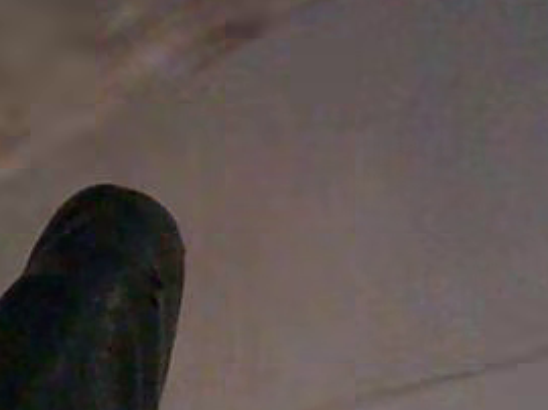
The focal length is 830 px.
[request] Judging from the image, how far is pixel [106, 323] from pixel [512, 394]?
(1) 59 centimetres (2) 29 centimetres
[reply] (1)
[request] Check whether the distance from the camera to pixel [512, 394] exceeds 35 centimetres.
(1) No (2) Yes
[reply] (2)
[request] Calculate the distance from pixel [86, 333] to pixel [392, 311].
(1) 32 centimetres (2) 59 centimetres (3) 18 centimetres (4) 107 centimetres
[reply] (2)
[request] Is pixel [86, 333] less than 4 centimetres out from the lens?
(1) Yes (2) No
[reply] (2)
